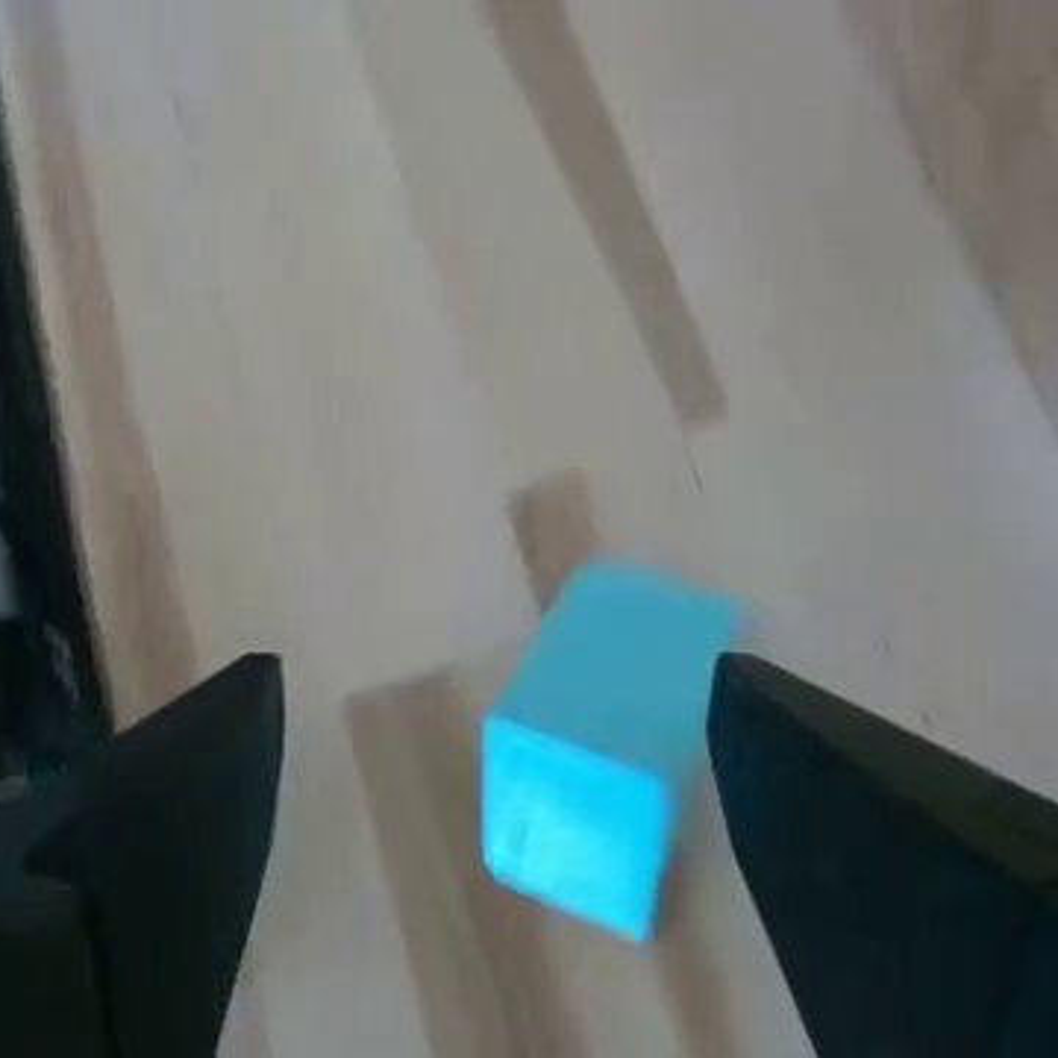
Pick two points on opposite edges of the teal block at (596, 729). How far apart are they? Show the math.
Physical span ≈ 5.7 cm
Opposite edges: (546, 903), (644, 568)
Span in pixels = √((644 − 546)² + (903 − 568)²) = 349 px
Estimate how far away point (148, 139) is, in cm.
23.1
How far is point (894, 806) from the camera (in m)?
0.071
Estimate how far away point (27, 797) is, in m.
0.071
